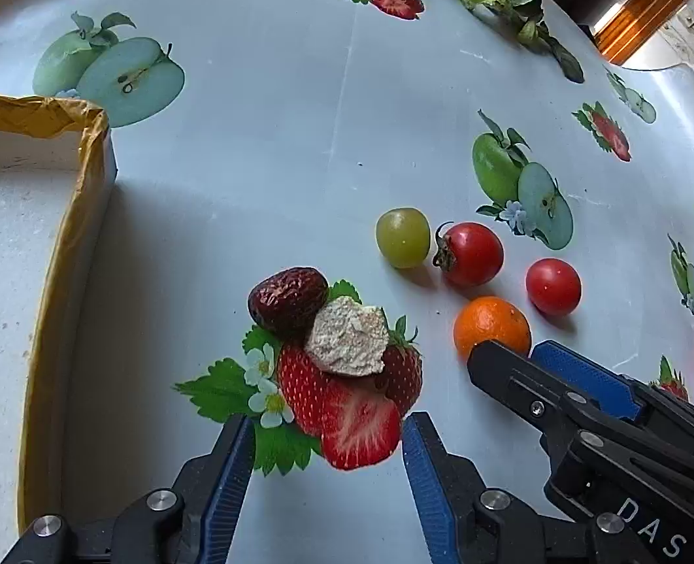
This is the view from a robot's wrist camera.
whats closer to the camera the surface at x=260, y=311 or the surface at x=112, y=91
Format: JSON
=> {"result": "surface at x=260, y=311"}
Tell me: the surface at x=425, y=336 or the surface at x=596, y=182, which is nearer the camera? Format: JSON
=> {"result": "surface at x=425, y=336"}
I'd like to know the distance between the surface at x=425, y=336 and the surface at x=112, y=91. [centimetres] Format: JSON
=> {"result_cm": 19.1}
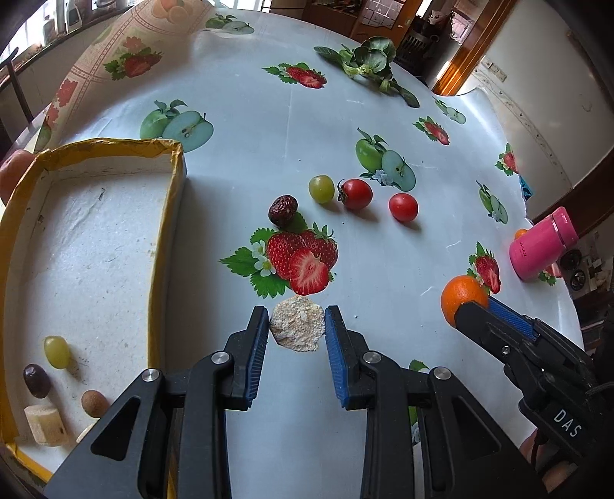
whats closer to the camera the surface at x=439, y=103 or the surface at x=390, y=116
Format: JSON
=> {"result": "surface at x=390, y=116"}
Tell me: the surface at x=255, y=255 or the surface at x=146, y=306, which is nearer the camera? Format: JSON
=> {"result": "surface at x=146, y=306"}
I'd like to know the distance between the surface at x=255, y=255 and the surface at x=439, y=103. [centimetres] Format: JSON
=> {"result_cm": 56.0}
